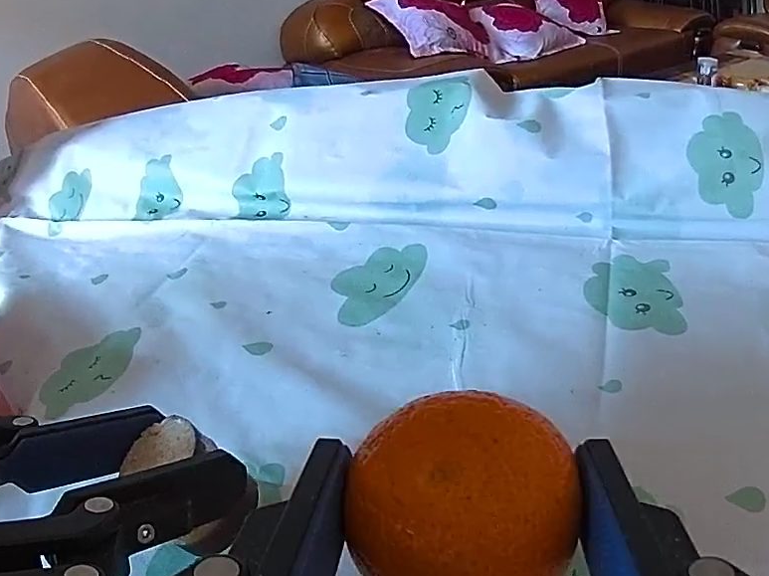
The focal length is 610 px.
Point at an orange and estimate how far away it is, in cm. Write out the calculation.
Pixel: (464, 502)
Opposite edges: (345, 510), (580, 510)
Size in pixels = 580 - 345 = 235 px
Actual size: about 4.1 cm
Distance = focal length * actual size / size in pixels = 610 * 4.1 / 235 = 10.6 cm
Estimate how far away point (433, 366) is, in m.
0.246
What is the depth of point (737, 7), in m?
3.279
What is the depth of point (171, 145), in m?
0.409
